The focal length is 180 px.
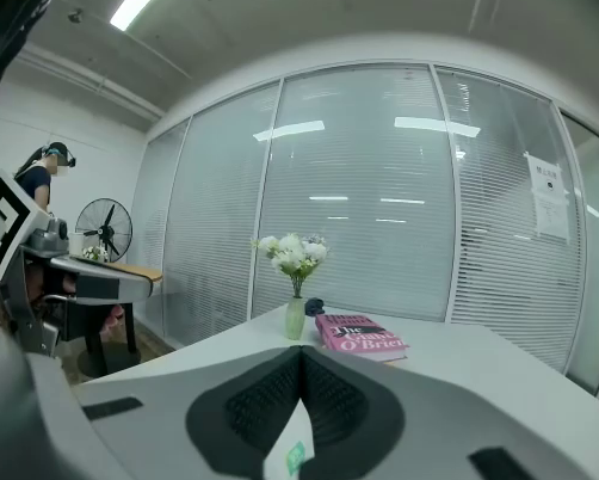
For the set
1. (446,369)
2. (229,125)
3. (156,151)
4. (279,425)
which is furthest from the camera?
(156,151)

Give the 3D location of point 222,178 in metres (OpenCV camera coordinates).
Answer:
(-0.588, -0.480, 1.309)

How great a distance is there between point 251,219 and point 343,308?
78.1 centimetres

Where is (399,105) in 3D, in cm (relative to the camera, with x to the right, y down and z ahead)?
(59.0, -82.3, 88.7)

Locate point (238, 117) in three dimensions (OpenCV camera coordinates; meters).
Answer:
(-0.515, -1.044, 1.356)

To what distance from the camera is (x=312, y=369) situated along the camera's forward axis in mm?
83

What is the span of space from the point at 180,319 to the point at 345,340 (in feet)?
5.353

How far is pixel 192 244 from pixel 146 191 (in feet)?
4.351

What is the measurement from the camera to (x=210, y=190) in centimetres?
134.5

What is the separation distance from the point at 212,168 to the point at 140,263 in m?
1.517

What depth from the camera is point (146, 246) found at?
1709 mm

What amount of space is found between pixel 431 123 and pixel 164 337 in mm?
2789

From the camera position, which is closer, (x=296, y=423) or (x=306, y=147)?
(x=296, y=423)

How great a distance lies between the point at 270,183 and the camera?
3.702 ft

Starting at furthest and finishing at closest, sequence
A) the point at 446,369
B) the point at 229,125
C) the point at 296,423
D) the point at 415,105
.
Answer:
the point at 229,125 > the point at 415,105 > the point at 446,369 > the point at 296,423

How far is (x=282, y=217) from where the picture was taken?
1.065 meters

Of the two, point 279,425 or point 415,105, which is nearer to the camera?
point 279,425

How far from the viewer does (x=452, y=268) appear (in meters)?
0.697

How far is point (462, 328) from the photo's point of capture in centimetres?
56.7

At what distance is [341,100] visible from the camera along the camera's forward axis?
3.360ft

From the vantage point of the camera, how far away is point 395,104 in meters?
0.896

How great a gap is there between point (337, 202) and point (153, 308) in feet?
6.897
